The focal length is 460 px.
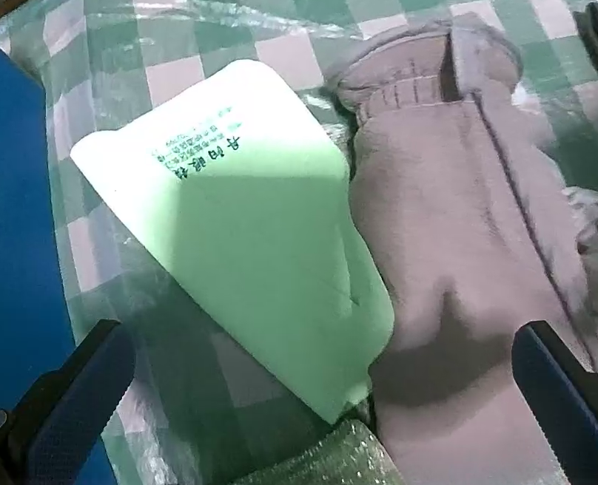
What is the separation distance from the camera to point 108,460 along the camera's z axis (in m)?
0.190

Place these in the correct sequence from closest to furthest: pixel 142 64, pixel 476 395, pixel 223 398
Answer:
pixel 476 395
pixel 223 398
pixel 142 64

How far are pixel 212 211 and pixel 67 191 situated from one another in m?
0.078

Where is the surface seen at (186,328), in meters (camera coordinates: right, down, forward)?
(-0.050, 0.039, 0.195)

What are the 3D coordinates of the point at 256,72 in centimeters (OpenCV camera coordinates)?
(-2.3, -8.8, 22.4)

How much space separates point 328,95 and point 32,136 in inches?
6.22

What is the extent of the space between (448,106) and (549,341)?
0.366 feet

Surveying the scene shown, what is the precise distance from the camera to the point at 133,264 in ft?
0.649

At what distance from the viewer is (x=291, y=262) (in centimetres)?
20.7

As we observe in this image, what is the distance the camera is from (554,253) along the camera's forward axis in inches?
6.62

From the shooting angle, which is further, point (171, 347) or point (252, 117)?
point (252, 117)

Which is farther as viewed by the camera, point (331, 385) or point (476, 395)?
point (331, 385)

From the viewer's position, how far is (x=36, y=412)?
7.1cm

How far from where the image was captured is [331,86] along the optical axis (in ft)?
0.741

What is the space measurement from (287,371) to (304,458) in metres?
0.040

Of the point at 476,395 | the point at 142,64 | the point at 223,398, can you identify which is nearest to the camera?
the point at 476,395

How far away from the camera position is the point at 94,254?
20.1 centimetres

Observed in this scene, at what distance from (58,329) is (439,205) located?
183 mm

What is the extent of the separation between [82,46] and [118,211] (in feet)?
0.342

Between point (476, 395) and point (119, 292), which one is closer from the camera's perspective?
point (476, 395)

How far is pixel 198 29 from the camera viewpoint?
0.224 meters

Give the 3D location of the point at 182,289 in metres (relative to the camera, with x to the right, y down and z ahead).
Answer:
(-0.052, 0.022, 0.198)

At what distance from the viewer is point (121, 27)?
21.9 centimetres
